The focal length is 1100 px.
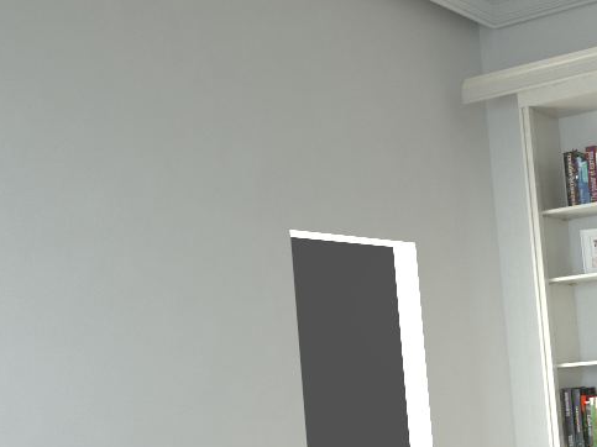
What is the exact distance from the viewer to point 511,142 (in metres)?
5.66

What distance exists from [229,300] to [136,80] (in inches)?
32.4

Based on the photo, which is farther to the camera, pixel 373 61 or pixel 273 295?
pixel 373 61

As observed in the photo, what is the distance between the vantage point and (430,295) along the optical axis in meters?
5.05

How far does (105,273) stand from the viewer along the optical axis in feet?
11.7

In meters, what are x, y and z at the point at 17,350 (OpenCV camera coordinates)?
(-0.80, 0.37, 3.25)

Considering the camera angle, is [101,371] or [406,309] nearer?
[101,371]

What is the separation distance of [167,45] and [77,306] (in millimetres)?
1028

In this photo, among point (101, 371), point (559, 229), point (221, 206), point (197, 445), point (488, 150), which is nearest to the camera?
point (101, 371)

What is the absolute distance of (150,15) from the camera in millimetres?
3897

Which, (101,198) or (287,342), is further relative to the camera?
(287,342)

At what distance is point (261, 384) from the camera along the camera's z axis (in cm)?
404

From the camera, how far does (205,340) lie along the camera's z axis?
12.6ft

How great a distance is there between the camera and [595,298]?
208 inches

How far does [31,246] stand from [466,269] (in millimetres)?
2570

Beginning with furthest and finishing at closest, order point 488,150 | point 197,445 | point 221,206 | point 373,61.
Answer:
1. point 488,150
2. point 373,61
3. point 221,206
4. point 197,445

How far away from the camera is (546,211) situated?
16.9 feet

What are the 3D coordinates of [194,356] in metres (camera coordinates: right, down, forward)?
(-0.35, 0.46, 3.80)

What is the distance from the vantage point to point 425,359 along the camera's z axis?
16.2 ft

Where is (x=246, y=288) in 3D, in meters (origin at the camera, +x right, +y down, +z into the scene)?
(-0.19, 0.24, 4.06)

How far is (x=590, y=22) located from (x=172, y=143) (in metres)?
2.54

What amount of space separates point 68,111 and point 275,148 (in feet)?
3.25

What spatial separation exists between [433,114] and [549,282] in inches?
38.9
